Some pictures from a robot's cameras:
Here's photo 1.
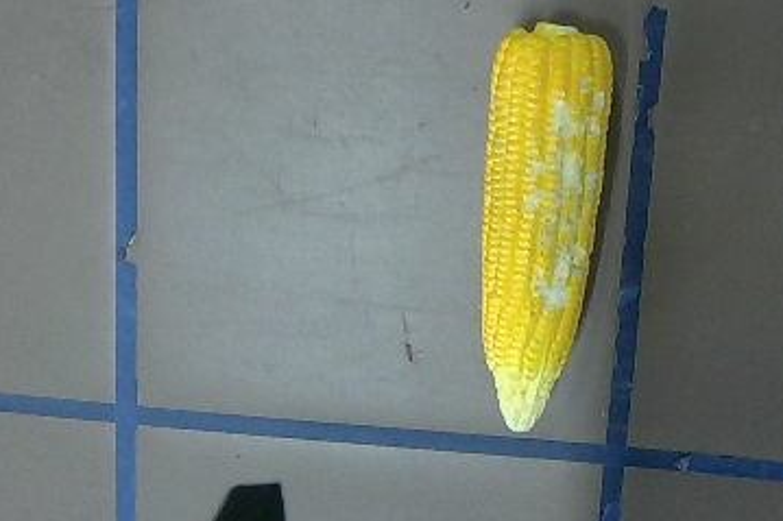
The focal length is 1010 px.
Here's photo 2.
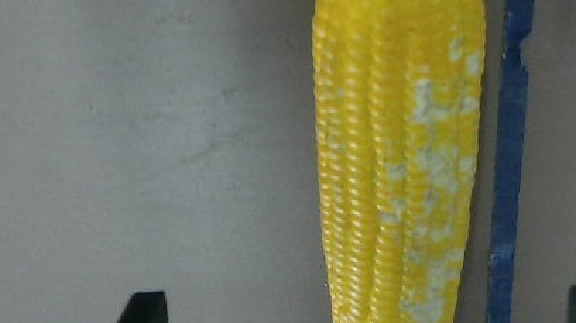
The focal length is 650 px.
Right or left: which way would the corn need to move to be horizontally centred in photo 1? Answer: left
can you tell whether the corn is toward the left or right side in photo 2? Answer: right
